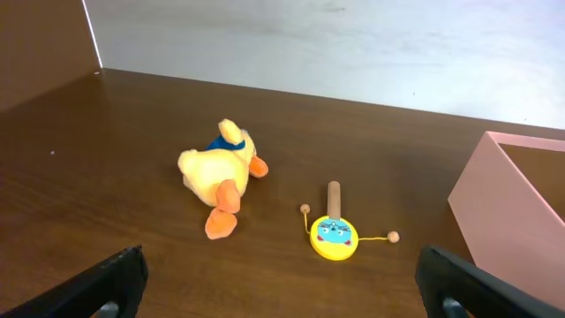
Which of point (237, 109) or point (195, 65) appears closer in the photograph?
point (237, 109)

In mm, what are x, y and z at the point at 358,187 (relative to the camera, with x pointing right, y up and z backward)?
(99, -37, -378)

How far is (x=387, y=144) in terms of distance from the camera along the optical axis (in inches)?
18.66

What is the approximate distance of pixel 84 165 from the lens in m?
0.379

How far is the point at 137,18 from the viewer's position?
0.585 meters

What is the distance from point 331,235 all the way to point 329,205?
4.2 centimetres

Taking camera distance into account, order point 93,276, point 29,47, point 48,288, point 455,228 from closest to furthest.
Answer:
point 93,276 < point 48,288 < point 455,228 < point 29,47

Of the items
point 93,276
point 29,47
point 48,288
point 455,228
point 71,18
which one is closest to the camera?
point 93,276

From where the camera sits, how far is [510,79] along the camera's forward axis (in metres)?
0.527

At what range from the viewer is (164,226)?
305 millimetres

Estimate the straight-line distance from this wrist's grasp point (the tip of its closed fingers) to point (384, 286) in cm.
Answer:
21.2

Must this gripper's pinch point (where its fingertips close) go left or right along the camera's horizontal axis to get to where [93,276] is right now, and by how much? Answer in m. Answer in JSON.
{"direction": "left", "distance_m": 0.047}

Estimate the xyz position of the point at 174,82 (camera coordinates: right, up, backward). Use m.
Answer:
(-0.238, 0.168, -0.624)

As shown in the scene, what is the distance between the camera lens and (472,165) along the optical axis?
327mm

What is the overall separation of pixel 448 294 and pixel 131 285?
0.304 feet

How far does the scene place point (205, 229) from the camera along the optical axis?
0.970ft

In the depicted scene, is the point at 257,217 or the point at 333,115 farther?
the point at 333,115

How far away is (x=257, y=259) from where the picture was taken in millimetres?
280

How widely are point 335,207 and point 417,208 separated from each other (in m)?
0.110

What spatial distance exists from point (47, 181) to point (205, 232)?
219mm

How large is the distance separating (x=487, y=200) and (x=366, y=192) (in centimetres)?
13.0

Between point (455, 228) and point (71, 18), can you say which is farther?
point (71, 18)

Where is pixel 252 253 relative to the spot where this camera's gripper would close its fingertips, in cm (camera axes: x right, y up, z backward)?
(-2.9, -6.0, -18.9)

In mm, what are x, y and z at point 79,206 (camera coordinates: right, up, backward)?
(-231, -52, -321)

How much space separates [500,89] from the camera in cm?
53.9

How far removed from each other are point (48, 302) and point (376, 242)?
294 mm

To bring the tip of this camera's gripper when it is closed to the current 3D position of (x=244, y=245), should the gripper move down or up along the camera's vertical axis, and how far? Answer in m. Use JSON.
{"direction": "down", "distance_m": 0.053}
